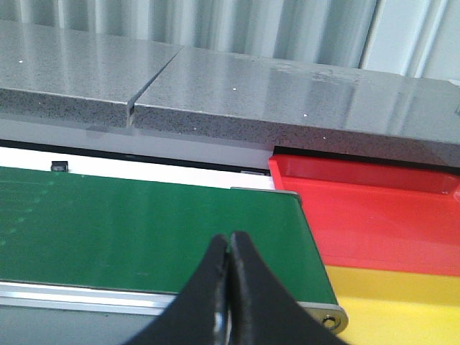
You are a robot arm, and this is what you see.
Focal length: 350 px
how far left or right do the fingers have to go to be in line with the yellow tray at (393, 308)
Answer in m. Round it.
From here, 0.16 m to the right.
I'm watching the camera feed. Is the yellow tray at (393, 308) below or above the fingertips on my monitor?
The yellow tray at (393, 308) appears below the fingertips in the 2D image.
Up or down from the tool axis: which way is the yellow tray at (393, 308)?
You'd move down.
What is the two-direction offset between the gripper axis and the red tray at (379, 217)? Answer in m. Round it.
Shift 0.20 m to the right and 0.17 m down.
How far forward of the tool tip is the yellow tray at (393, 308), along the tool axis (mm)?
Still 176 mm.
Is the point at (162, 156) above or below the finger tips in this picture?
In the picture, the point at (162, 156) is above the finger tips.
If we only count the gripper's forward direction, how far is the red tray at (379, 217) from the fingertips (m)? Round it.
About 0.34 m.
